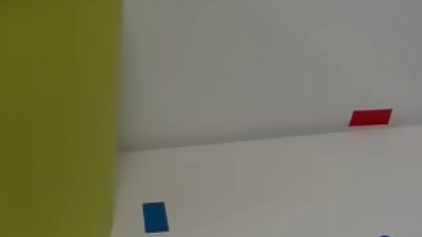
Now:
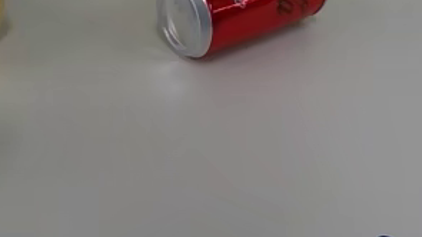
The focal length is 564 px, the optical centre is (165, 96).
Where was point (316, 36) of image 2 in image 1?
out of view
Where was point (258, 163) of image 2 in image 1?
out of view
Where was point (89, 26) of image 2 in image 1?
out of view
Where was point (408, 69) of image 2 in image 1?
out of view
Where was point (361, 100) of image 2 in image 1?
out of view
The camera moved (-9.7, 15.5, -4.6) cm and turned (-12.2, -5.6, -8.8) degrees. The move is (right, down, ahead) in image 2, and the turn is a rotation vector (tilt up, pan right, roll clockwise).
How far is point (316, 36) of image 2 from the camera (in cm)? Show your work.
Same point in image 1: out of view, so can't triangulate
Depth by eye ≈ 38.2 cm
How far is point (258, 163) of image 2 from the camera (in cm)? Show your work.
Same point in image 1: out of view, so can't triangulate
Depth by eye ≈ 28.7 cm
